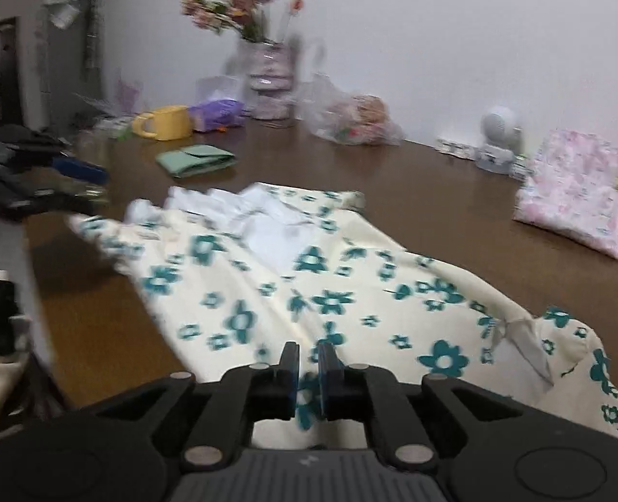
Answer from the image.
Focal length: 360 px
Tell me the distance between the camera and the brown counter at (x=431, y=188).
about 52.6 centimetres
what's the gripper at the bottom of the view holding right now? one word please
nothing
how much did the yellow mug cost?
can't tell from the photo
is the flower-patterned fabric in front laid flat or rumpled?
rumpled, with loose folds
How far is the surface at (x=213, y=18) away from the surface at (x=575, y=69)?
about 94.3 centimetres
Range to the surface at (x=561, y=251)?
about 36.0 centimetres
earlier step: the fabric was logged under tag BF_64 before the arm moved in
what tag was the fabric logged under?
the fabric was logged under tag BF_64.
